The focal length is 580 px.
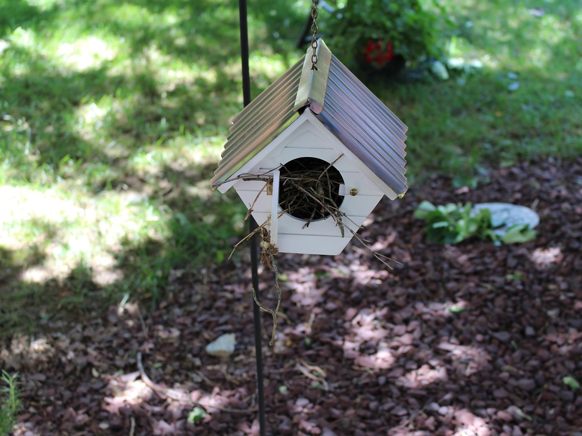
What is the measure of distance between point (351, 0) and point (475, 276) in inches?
104

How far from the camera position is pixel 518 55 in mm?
5589

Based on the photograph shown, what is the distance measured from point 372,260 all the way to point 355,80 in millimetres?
1959

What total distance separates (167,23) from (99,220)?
2.75m

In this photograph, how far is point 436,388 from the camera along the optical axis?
2.76 metres

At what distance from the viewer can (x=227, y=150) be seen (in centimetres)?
167

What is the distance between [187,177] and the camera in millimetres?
3942

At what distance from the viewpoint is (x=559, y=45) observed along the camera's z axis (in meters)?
5.75

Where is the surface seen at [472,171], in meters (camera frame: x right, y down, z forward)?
(1.30, -0.33, 4.16)

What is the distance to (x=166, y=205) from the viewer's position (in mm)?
3678

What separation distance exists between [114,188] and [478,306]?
92.3 inches

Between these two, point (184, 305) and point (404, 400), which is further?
point (184, 305)

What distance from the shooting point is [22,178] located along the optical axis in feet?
12.0

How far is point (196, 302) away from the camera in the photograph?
3.23 metres

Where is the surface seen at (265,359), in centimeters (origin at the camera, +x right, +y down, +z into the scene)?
(-13, 72, 296)

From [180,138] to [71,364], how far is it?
188cm

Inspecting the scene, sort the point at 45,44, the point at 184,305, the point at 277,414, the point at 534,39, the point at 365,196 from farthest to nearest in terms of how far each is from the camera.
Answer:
the point at 534,39 > the point at 45,44 > the point at 184,305 > the point at 277,414 > the point at 365,196

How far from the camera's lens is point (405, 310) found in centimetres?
316

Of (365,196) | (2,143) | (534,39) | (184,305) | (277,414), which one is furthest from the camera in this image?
(534,39)

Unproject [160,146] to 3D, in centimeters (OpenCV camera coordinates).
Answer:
(-92, -51, 414)

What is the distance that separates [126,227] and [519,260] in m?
2.32

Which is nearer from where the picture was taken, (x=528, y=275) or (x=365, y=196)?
(x=365, y=196)

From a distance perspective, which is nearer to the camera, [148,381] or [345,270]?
[148,381]
